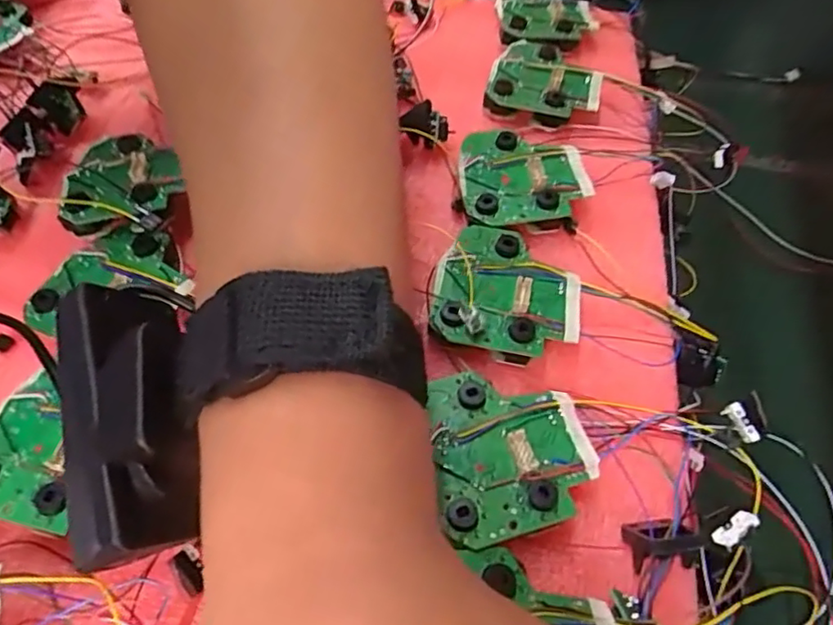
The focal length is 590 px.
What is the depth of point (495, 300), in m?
0.21
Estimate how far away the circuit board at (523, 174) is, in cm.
24.9
